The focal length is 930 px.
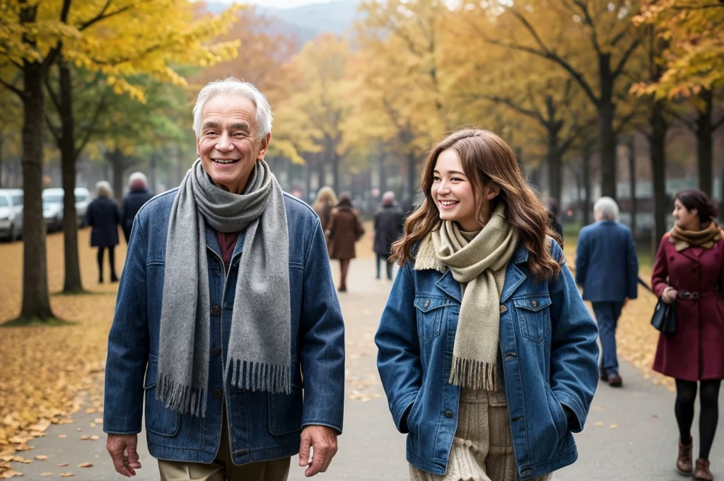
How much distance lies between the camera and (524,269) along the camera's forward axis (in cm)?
336

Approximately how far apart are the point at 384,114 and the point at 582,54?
15.2 metres

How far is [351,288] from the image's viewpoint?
1828 cm

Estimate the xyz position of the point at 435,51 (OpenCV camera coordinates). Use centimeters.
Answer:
(270, -688, 3403)

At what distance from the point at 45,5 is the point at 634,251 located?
25.4ft

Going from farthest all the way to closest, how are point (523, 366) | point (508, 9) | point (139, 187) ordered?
point (508, 9) > point (139, 187) > point (523, 366)

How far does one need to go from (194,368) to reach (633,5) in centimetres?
1913

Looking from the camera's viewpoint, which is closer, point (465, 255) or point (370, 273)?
point (465, 255)

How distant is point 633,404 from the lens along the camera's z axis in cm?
830

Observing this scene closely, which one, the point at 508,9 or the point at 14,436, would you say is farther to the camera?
the point at 508,9

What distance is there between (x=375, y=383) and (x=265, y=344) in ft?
19.8

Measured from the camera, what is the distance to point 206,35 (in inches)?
493

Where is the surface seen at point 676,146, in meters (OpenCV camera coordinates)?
(13.49, -4.04, 39.91)

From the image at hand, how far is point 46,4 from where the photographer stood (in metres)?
11.6

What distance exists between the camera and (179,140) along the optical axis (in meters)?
38.4

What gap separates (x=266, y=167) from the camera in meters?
3.54

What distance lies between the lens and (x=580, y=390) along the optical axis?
11.0ft

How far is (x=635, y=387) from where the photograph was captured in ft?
29.8

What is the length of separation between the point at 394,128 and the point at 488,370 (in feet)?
120

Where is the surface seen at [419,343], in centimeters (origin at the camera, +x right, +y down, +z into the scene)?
(21, 38, 345)

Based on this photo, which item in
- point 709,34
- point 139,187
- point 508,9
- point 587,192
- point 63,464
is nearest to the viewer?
point 63,464

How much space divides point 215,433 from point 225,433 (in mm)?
55
